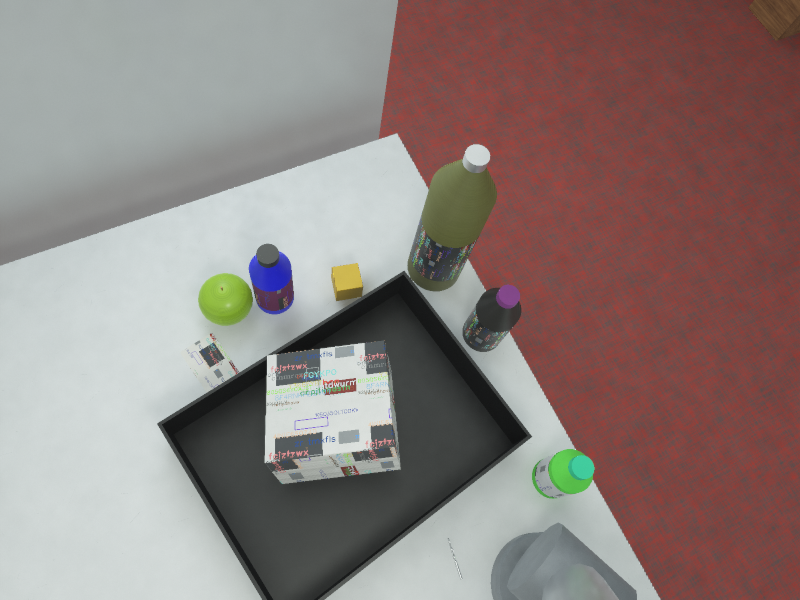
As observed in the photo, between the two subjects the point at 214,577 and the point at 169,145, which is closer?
the point at 214,577

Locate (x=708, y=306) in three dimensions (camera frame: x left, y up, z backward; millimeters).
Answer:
(-925, -19, -1886)

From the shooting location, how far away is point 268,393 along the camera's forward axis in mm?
813

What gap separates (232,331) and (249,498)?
24.5 cm

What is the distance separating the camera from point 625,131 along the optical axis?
2.103 meters

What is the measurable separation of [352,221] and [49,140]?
0.452 m

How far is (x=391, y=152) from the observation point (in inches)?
43.49

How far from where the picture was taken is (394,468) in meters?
0.825

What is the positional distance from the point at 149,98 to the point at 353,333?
1.466 ft

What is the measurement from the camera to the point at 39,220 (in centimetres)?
101.3

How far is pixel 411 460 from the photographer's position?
0.904m

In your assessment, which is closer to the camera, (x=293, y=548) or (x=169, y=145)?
(x=293, y=548)

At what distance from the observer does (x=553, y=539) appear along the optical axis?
0.743 m

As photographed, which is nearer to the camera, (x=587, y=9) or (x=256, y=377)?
(x=256, y=377)

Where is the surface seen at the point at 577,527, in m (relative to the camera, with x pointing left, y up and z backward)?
(-0.254, -0.325, -0.899)

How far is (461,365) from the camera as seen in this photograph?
935mm

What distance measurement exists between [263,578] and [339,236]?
1.701 ft

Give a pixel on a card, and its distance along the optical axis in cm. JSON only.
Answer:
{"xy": [209, 362], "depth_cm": 92.6}
